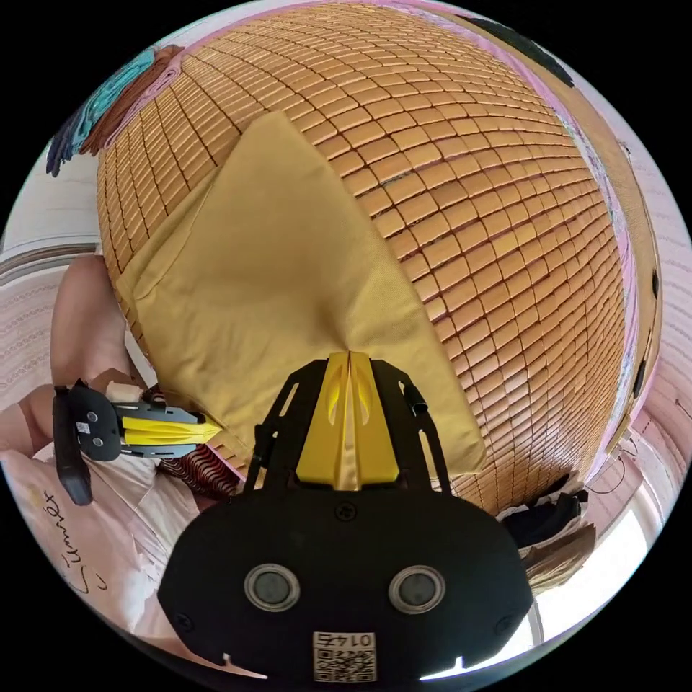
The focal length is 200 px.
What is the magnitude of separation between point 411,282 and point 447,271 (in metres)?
0.036

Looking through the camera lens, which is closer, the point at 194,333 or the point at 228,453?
the point at 194,333

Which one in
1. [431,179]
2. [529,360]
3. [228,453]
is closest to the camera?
[431,179]

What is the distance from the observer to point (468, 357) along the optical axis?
0.179 m

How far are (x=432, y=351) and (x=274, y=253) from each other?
0.165m

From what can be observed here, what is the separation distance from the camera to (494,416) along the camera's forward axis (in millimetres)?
198

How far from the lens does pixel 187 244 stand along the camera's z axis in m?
0.149

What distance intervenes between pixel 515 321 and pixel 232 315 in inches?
11.14

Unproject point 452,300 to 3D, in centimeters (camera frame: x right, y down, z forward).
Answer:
(9.4, -4.8, 16.4)

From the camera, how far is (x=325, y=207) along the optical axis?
0.142 meters

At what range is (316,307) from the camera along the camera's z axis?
16.7cm

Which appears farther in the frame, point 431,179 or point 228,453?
point 228,453

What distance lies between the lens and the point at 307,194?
13.8 cm

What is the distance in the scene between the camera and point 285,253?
153 mm

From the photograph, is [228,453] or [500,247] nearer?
[500,247]

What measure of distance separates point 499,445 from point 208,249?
1.343 feet

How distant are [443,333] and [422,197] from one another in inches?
4.88

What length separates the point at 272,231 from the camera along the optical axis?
0.148 metres

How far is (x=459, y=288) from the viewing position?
0.160 metres

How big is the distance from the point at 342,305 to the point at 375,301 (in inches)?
1.10

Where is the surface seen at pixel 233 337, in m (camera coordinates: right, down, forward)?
(-0.110, -0.016, 0.177)

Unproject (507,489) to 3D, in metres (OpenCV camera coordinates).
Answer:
(0.288, 0.244, 0.242)

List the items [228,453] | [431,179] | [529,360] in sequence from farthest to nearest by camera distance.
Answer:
[228,453] → [529,360] → [431,179]
